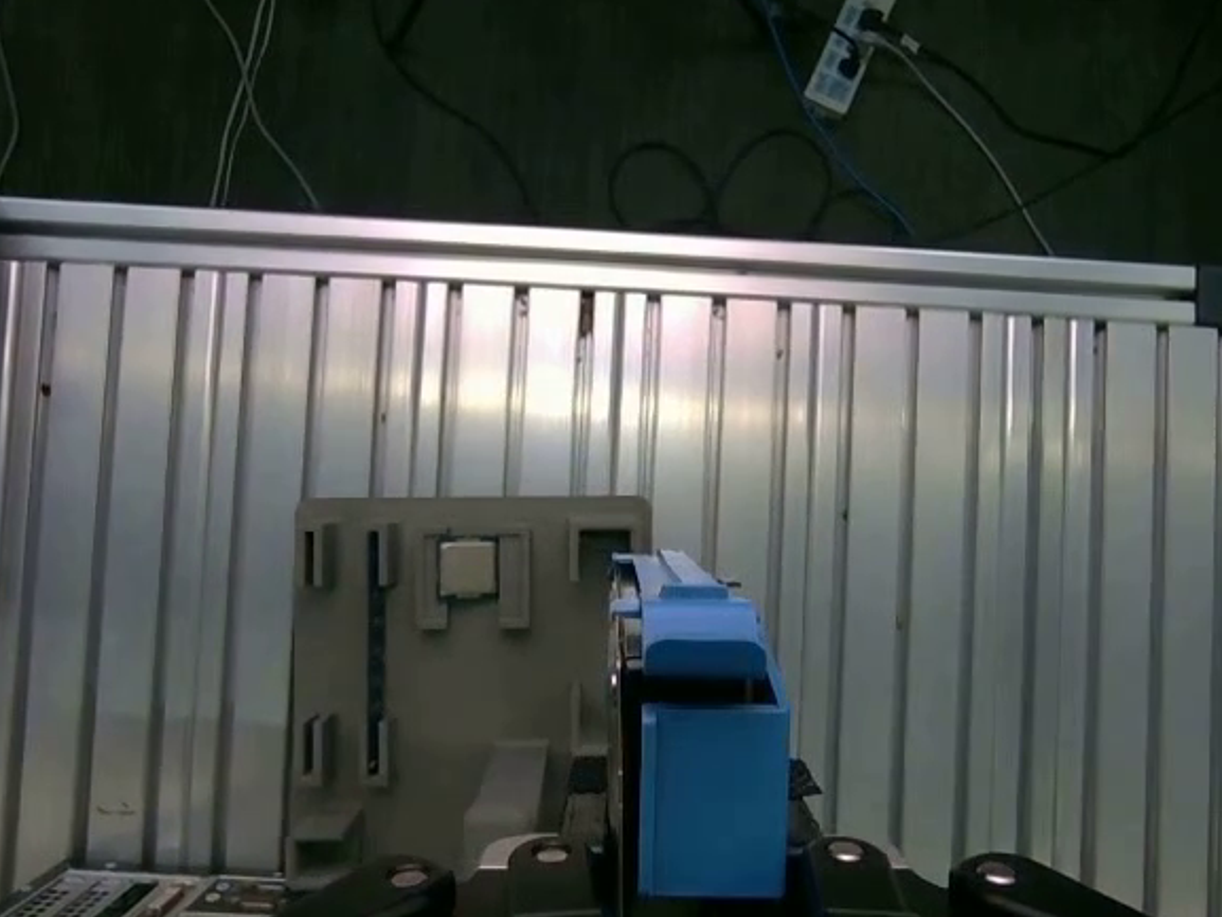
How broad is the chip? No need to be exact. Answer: Roughly 32 millimetres.
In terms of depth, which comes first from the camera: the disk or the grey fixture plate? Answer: The disk, it seems.
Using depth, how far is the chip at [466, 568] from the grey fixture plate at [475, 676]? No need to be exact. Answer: About 64 millimetres apart.
